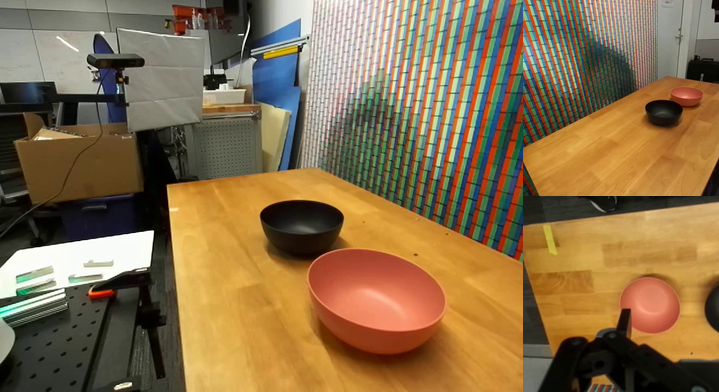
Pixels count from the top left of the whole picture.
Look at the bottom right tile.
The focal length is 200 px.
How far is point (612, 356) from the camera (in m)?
0.111
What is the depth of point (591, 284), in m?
0.645
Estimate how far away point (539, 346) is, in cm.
191.5
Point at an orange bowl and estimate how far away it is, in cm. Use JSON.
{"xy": [650, 302], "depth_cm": 62.3}
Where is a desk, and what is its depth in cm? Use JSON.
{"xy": [690, 265], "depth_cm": 56.3}
